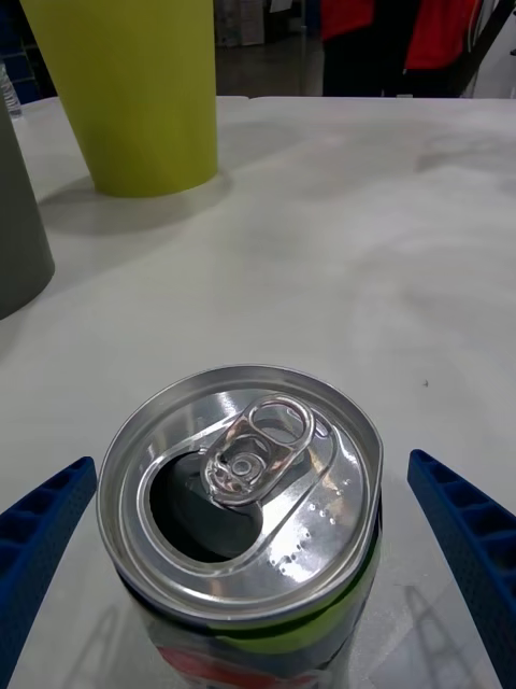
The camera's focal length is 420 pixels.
Q: How far back from the lens is point [41, 452]? Tell me briefly.
A: It's 21.3 cm away.
Q: What is the direct line distance between point [393, 371] and point [428, 325]? Tell me briefly.
A: Around 5.1 cm, point to point.
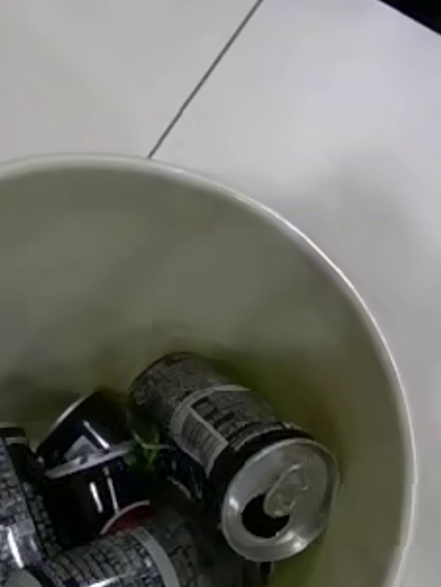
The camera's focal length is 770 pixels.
Q: How far back from the lens is point [354, 249]? Tell me briefly.
A: It's 55.6 cm away.
Q: What is the direct line distance between point [33, 294] and point [387, 366]? Tell me briefly.
A: Around 15.9 cm, point to point.
